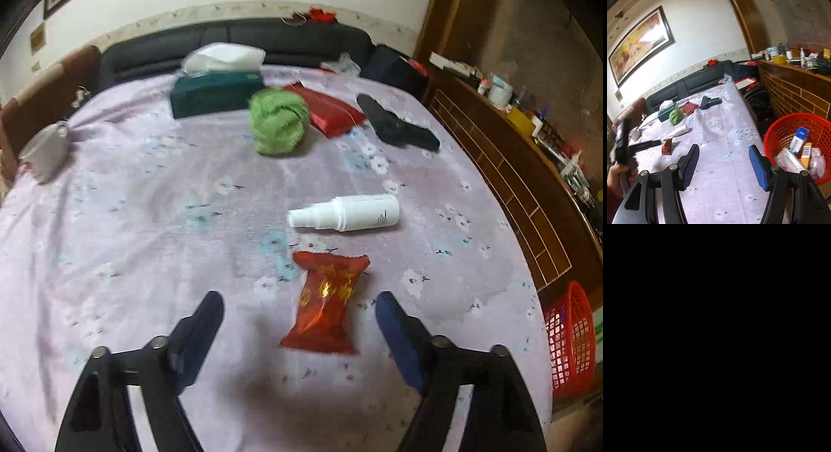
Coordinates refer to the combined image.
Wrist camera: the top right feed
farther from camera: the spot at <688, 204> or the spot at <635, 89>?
It's the spot at <635, 89>.
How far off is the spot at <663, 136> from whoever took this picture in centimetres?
Roughly 47.3 cm.
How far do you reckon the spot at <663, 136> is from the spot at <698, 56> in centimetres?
roughly 157.3 cm
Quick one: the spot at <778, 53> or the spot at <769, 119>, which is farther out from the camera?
Probably the spot at <769, 119>.
